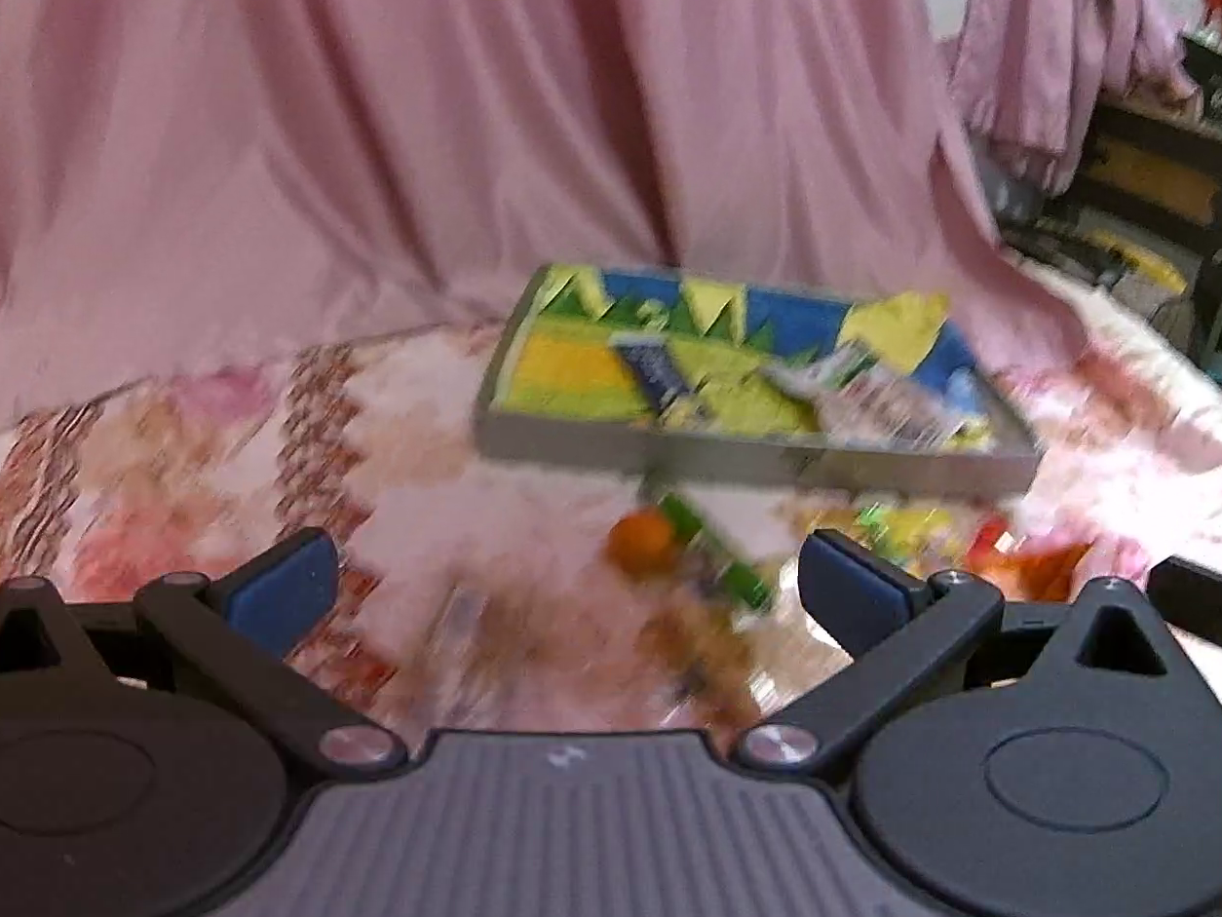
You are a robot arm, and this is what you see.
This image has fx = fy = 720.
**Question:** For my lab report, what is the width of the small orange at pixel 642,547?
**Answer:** Around 3.4 centimetres across.

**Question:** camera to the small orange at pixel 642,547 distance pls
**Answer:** 33.0 centimetres, roughly.

